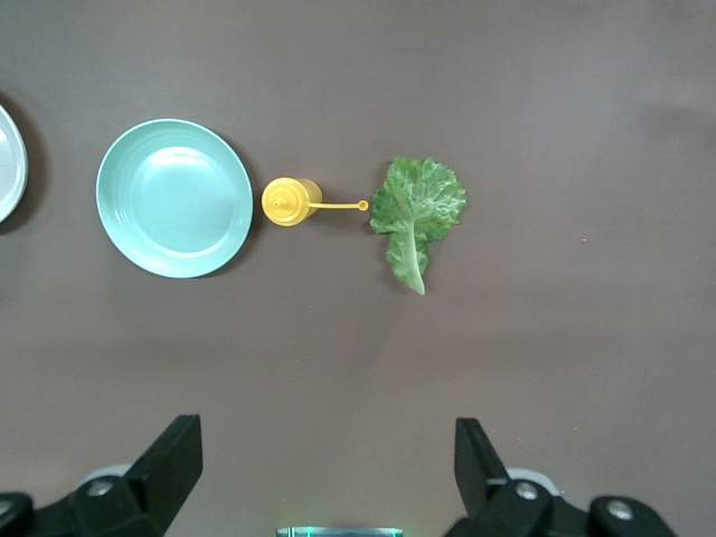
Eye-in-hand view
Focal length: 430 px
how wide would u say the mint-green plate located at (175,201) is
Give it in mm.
I'd say 197 millimetres.
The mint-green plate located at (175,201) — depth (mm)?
Maybe 563 millimetres.
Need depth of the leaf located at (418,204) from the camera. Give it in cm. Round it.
Approximately 55 centimetres.
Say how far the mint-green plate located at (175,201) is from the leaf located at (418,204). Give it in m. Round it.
Estimated: 0.32 metres.
